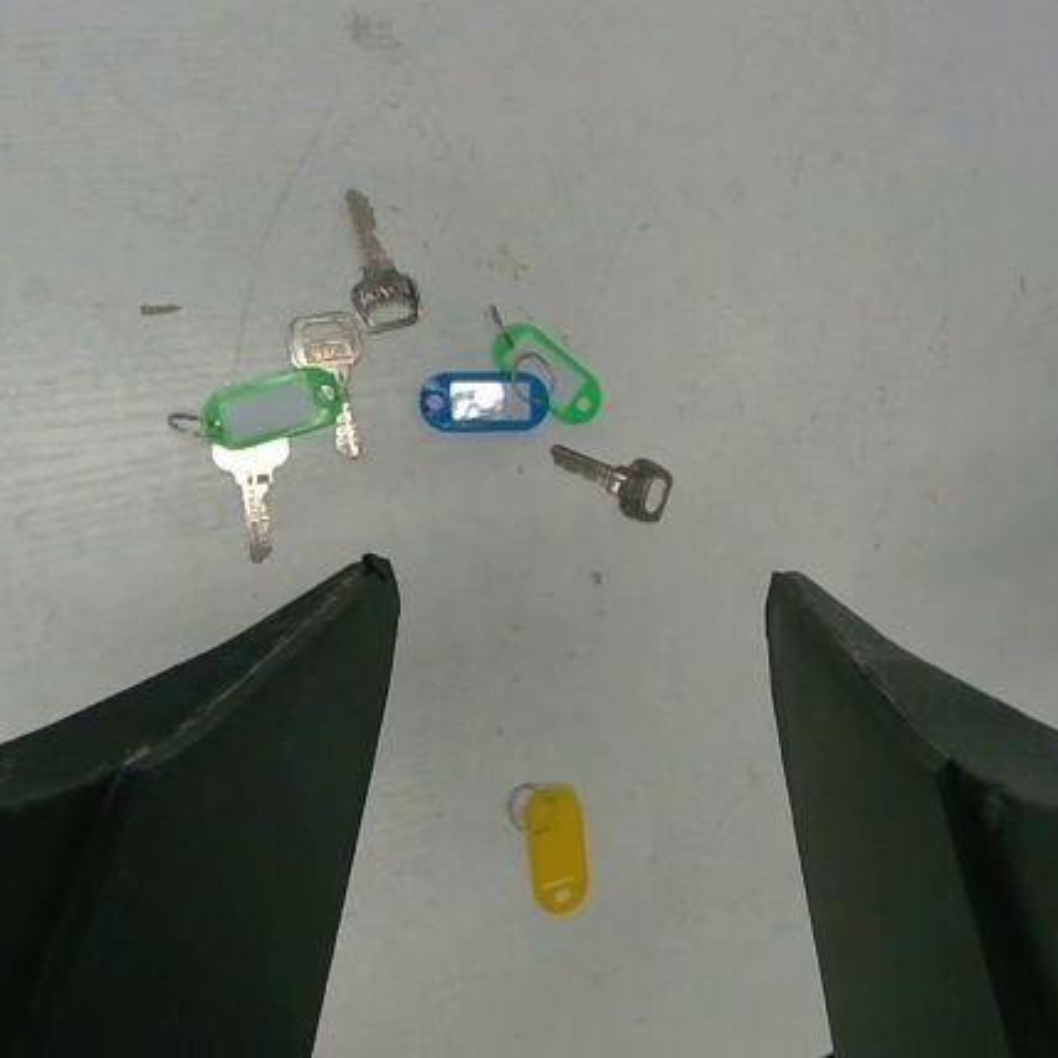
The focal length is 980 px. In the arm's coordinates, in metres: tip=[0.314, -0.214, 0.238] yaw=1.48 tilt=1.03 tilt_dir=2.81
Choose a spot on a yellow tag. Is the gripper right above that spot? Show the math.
Yellow tag: pixel (554, 824)
Going straight down, the gripper lands at: (374, 577)
Gap right in the picture ≈ 0.071 m
Gap up in the picture ≈ -0.094 m
Picture right, in the arm's axes = (cos(yaw), sin(yaw)) = (cos(1.48), sin(1.48)) = (0.091, 0.996)
Picture up, in the arm's axes = (-sin(yaw), cos(yaw)) = (-0.996, 0.091)
Move = gap right × picture right + gap up × picture up = 0.071 × (0.091, 0.996) + (-0.094) × (-0.996, 0.091) = (0.100, 0.062) m
New position = tip + move = (0.314, -0.214) + (0.100, 0.062) = (0.414, -0.152) m
Distance to move = √(0.100² + 0.062²) = 0.118 m
Lined up (within 0.02 m)? 0.118 ≥ 0.02, so no
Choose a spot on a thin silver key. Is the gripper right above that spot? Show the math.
Thin silver key: pixel (325, 339)
Going straight down, the gripper lands at: (374, 577)
Gap right in the picture ≈ -0.021 m
Gap up in the picture ≈ 0.084 m
Picture right, in the arm's axes = (cos(yaw), sin(yaw)) = (cos(1.48), sin(1.48)) = (0.091, 0.996)
Picture up, in the arm's axes = (-sin(yaw), cos(yaw)) = (-0.996, 0.091)
Move = gap right × picture right + gap up × picture up = -0.021 × (0.091, 0.996) + 0.084 × (-0.996, 0.091) = (-0.086, -0.013) m
New position = tip + move = (0.314, -0.214) + (-0.086, -0.013) = (0.228, -0.227) m
Distance to move = √((-0.086)² + (-0.013)²) = 0.087 m
Lined up (within 0.02 m)? 0.087 ≥ 0.02, so no
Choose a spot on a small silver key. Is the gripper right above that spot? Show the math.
Small silver key: pixel (643, 488)
Going straight down, the gripper lands at: (374, 577)
Gap right in the picture ≈ 0.104 m
Gap up in the picture ≈ 0.036 m
Picture right, in the arm's axes = (cos(yaw), sin(yaw)) = (cos(1.48), sin(1.48)) = (0.091, 0.996)
Picture up, in the arm's axes = (-sin(yaw), cos(yaw)) = (-0.996, 0.091)
Move = gap right × picture right + gap up × picture up = 0.104 × (0.091, 0.996) + 0.036 × (-0.996, 0.091) = (-0.026, 0.107) m
New position = tip + move = (0.314, -0.214) + (-0.026, 0.107) = (0.288, -0.107) m
Distance to move = √((-0.026)² + 0.107²) = 0.110 m
Lined up (within 0.02 m)? 0.110 ≥ 0.02, so no
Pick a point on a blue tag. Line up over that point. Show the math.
Blue tag: pixel (490, 401)
Going straight down, the gripper lands at: (374, 577)
Gap right in the picture ≈ 0.040 m
Gap up in the picture ≈ 0.066 m
Picture right, in the arm's axes = (cos(yaw), sin(yaw)) = (cos(1.48), sin(1.48)) = (0.091, 0.996)
Picture up, in the arm's axes = (-sin(yaw), cos(yaw)) = (-0.996, 0.091)
Move = gap right × picture right + gap up × picture up = 0.040 × (0.091, 0.996) + 0.066 × (-0.996, 0.091) = (-0.062, 0.046) m
New position = tip + move = (0.314, -0.214) + (-0.062, 0.046) = (0.252, -0.168) m
Distance to move = √((-0.062)² + 0.046²) = 0.077 m
Lined up before the move (within 0.02 m)? 0.077 ≥ 0.02, so no
